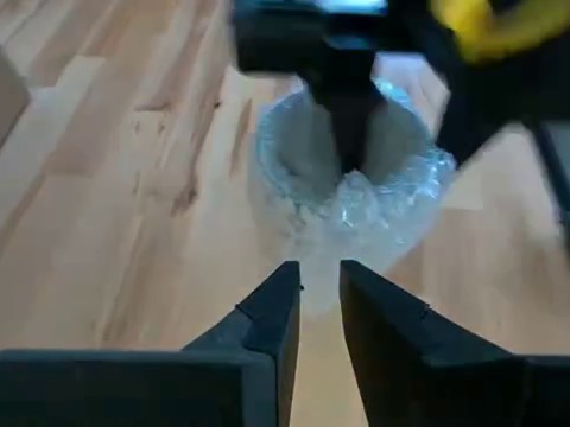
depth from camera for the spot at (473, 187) 12 inches
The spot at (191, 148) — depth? 13 inches
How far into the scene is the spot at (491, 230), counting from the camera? 11 inches
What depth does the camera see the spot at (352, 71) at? 6 inches
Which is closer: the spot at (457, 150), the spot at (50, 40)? The spot at (457, 150)
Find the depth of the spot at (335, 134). 7 inches
